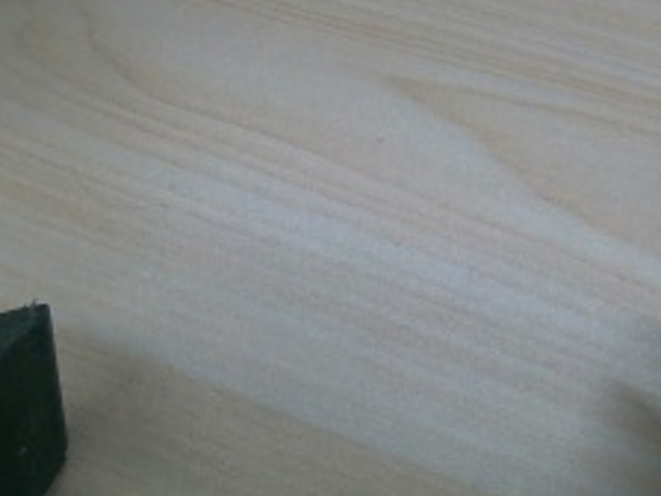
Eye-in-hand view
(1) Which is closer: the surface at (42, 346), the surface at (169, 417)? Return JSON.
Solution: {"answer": "surface at (42, 346)"}
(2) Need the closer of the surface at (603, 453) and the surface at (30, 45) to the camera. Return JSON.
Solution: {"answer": "surface at (603, 453)"}
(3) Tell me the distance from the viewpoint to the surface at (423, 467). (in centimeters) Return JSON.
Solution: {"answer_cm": 9.5}
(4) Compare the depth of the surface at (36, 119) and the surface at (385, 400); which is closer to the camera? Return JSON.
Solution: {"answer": "surface at (385, 400)"}
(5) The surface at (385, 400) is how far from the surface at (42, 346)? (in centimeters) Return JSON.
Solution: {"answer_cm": 5.1}
